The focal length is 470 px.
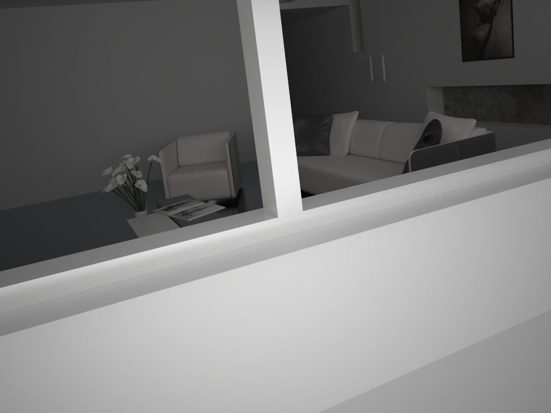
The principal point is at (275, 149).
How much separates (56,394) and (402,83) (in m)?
6.31

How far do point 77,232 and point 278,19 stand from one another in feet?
13.5

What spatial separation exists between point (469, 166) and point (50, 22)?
19.5 ft

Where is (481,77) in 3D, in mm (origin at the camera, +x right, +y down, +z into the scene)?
(2453, -858, 5646)

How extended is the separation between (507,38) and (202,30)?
4030mm

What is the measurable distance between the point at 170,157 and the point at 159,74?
1923 millimetres

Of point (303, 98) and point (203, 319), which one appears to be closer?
point (203, 319)

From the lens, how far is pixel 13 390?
141 centimetres

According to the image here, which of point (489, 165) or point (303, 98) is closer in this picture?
point (489, 165)

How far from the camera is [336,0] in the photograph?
7744 millimetres

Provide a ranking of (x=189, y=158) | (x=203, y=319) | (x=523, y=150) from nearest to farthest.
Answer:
(x=203, y=319) → (x=523, y=150) → (x=189, y=158)

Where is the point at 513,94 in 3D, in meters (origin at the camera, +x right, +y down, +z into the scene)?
(2.81, -0.66, 5.61)

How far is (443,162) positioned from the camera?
11.5 ft

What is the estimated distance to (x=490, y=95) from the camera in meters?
5.91

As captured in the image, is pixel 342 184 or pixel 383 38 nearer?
pixel 342 184

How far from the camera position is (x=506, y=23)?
5.20 m

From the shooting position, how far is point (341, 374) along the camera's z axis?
190 centimetres

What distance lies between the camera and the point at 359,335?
1911 millimetres

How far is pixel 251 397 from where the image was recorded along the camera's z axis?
174 centimetres

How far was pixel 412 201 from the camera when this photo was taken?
5.07ft

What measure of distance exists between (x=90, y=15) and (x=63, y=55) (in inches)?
25.2

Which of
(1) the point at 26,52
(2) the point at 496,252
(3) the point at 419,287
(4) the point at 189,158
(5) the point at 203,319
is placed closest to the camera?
(5) the point at 203,319

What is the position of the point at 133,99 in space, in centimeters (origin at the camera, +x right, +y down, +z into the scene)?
(-198, -70, 662)
